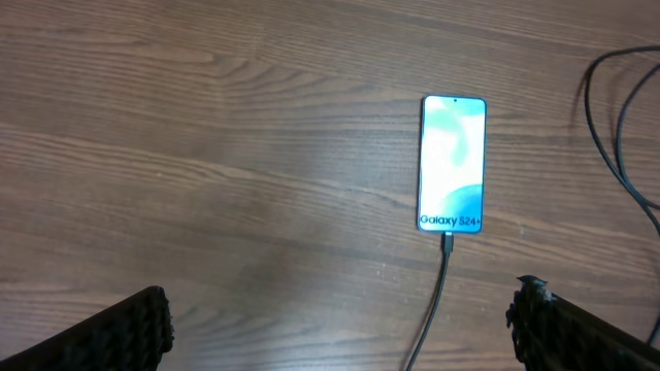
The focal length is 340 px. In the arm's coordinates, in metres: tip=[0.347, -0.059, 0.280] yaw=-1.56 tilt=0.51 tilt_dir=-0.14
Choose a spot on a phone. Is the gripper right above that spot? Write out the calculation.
Phone: pixel (452, 148)
Spot straight below the gripper: (308, 226)
Error right in the image ~ 0.163 m
Error up in the image ~ 0.090 m
Image right, in the arm's axes = (cos(yaw), sin(yaw)) = (cos(-1.56), sin(-1.56)) = (0.011, -1.000)
Image up, in the arm's axes = (-sin(yaw), cos(yaw)) = (1.000, 0.011)
Move = error right * image right + error up * image up = 0.163 * (0.011, -1.000) + 0.090 * (1.000, 0.011) = (0.092, -0.162) m
New position = tip + move = (0.347, -0.059) + (0.092, -0.162) = (0.439, -0.221) m
Length of the move = sqrt(0.092**2 + (-0.162)**2) = 0.186 m
Lined up (within 0.02 m)? 0.186 >= 0.02, so no
